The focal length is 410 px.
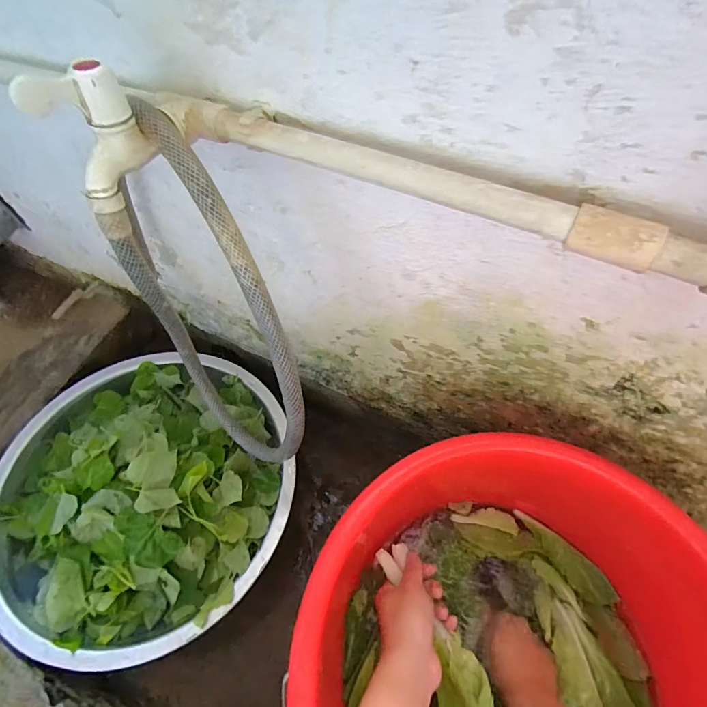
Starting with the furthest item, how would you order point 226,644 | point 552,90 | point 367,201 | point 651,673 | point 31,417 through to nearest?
point 31,417 → point 226,644 → point 651,673 → point 367,201 → point 552,90

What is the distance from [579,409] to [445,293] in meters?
0.183

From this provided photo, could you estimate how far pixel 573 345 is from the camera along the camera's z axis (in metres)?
0.341

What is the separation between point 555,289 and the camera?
0.306 metres

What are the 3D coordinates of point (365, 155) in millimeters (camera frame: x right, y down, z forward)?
(8, -127, 265)

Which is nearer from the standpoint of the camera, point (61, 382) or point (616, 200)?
point (616, 200)

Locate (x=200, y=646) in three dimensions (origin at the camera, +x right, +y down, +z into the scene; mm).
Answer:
(-218, 416, 584)

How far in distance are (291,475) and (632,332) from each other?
45.5 cm

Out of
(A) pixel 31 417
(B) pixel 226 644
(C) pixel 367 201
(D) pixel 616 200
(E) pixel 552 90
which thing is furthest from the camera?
(A) pixel 31 417

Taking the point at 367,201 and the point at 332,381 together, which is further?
the point at 332,381

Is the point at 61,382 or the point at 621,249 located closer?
the point at 621,249

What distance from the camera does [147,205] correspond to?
504 millimetres

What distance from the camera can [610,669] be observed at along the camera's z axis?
0.391m

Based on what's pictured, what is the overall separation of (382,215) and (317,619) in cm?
31.9

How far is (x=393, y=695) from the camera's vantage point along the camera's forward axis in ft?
0.941

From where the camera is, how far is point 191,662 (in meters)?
0.577

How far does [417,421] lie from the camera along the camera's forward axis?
2.032ft

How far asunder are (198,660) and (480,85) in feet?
2.403

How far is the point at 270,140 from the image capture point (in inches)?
11.45

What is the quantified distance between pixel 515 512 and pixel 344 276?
1.105 feet

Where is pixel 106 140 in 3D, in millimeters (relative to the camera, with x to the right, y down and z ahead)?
(-157, -136, 263)

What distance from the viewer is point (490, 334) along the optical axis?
38.0 cm

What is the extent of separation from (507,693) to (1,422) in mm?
762
